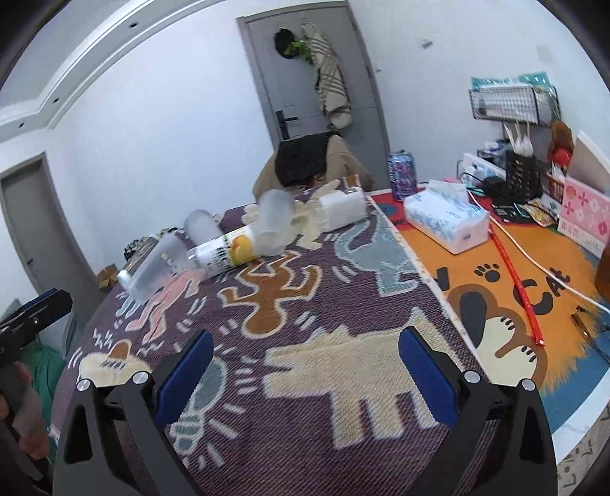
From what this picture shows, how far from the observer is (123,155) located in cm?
147.9

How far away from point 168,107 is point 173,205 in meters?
0.878

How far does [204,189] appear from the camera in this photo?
174.6 cm

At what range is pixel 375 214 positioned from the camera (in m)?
0.456

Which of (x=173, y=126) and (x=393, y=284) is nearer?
(x=393, y=284)

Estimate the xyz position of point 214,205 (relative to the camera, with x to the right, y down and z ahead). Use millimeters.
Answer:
(-757, -471, 1827)

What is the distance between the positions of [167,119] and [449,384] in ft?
7.019

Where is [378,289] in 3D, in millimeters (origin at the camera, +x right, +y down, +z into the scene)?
(91, 34, 279)

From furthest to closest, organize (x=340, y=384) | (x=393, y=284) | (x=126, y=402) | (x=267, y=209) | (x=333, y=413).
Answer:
(x=267, y=209) → (x=393, y=284) → (x=340, y=384) → (x=333, y=413) → (x=126, y=402)

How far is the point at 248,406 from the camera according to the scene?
0.608 ft

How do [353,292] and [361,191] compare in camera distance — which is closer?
[353,292]

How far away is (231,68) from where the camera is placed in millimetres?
1252

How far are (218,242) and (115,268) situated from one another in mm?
2662

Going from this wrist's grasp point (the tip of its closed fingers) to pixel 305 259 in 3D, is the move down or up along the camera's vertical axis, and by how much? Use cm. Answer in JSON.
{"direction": "up", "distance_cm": 4.0}

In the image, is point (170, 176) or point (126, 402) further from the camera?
point (170, 176)

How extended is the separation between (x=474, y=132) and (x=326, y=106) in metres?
1.049

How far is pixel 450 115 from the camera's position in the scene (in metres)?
0.747

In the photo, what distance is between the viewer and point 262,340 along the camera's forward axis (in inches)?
10.06

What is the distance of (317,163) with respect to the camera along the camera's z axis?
95.5 centimetres

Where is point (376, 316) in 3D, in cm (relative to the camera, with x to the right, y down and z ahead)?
(7.8, 6.1, 24.2)

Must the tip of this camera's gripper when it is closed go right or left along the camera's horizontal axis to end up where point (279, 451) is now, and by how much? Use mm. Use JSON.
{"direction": "left", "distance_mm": 22}

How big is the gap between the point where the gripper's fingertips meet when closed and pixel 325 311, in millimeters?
145

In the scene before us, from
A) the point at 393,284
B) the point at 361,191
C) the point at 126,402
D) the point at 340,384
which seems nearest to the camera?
the point at 126,402

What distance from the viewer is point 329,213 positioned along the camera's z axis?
416mm

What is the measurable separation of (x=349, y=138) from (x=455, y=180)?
1.288m

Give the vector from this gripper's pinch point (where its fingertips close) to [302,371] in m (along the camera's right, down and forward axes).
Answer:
(-0.003, 0.069, 0.079)

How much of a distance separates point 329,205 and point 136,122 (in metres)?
2.077
